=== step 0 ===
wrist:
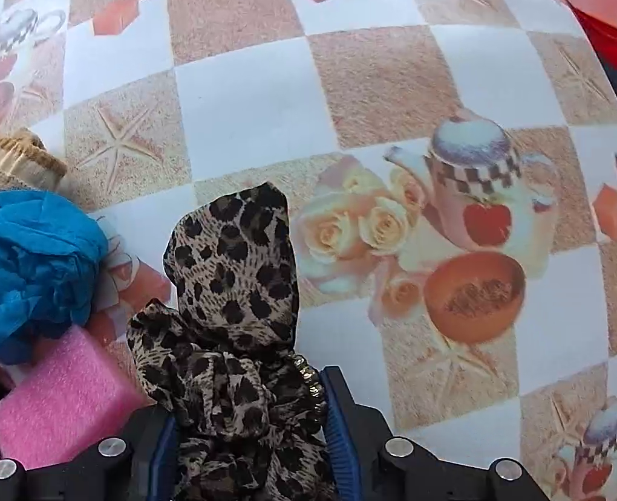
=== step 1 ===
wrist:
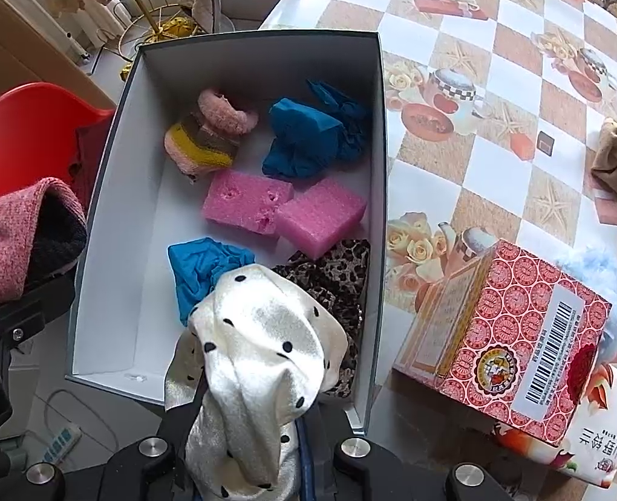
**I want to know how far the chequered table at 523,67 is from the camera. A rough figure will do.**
roughly 14 in

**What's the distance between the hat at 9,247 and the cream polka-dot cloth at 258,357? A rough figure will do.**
roughly 4 in

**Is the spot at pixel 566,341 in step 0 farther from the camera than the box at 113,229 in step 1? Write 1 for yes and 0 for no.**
0

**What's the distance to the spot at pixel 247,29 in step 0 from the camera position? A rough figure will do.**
roughly 6 in

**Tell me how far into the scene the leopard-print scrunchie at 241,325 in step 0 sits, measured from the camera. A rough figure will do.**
roughly 4 in

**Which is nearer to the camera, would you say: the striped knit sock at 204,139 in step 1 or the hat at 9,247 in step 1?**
the hat

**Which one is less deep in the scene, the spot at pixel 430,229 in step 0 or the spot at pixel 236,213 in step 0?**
the spot at pixel 236,213 in step 0

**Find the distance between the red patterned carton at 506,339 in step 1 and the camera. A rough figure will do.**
roughly 6 in

